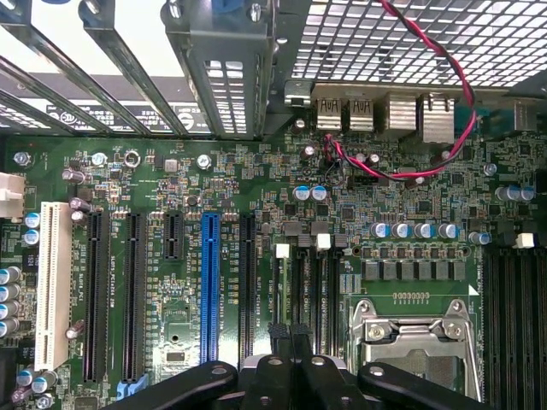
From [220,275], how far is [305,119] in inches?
4.00

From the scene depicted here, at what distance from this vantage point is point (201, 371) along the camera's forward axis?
3.55 inches

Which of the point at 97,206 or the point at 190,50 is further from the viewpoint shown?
the point at 97,206

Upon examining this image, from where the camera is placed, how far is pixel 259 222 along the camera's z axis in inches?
7.61

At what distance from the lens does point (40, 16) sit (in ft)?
0.280

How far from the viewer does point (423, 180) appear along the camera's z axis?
18.9 centimetres

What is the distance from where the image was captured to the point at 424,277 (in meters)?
0.192

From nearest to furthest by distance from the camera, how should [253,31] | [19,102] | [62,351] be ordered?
[253,31], [19,102], [62,351]

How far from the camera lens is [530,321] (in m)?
0.197

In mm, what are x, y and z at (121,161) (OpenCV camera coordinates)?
(-86, -27, 190)

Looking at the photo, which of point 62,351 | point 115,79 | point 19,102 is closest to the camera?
point 115,79

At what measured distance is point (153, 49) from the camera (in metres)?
0.097

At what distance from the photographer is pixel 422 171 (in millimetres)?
200

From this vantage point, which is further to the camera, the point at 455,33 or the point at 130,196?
the point at 130,196

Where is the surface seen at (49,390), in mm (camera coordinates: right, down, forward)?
(-122, 100, 182)

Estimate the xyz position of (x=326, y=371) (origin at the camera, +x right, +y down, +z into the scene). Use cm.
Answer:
(1.5, 4.6, 9.5)

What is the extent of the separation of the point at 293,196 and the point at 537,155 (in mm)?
155

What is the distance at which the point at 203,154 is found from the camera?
0.634 ft

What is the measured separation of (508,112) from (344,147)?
0.091 metres

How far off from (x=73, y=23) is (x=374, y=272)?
0.568ft

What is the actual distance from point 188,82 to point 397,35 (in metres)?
0.077

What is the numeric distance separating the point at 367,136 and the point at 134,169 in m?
0.135

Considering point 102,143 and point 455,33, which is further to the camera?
point 102,143
